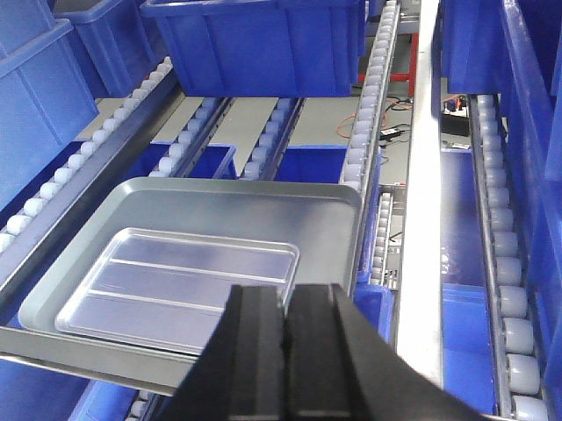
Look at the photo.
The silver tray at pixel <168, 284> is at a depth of 45 cm.
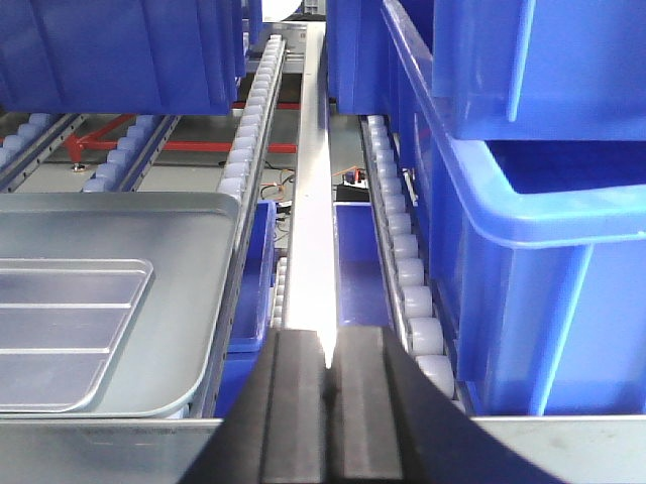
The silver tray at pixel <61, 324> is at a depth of 35 cm.
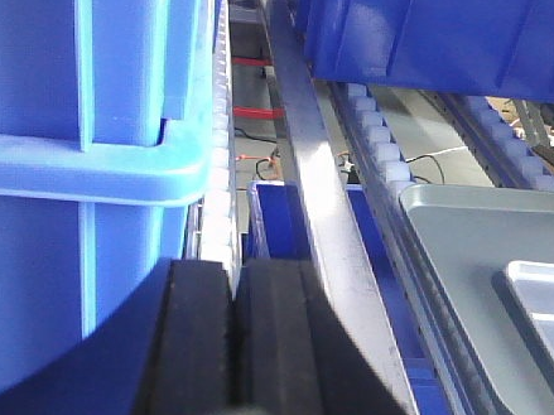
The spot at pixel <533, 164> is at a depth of 62 cm.
